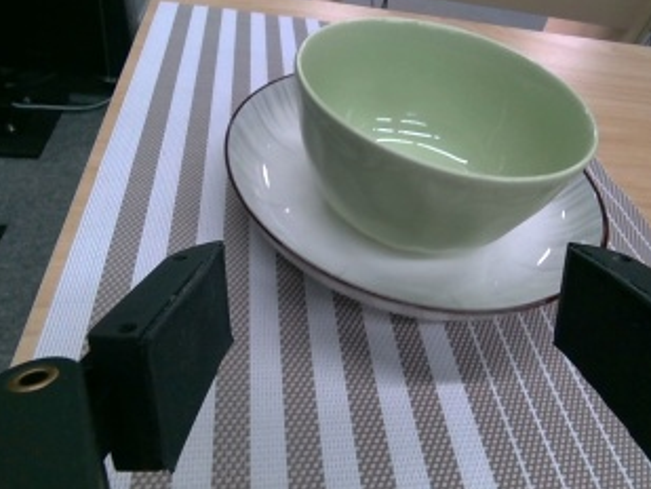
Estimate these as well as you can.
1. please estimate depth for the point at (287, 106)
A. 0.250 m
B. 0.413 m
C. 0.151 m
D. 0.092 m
A
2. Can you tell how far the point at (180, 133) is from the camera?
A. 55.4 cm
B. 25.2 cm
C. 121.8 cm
B
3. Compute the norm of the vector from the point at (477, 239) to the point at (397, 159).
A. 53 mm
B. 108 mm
A
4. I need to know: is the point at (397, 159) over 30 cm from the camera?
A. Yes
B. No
B
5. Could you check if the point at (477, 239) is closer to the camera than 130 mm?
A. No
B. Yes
A
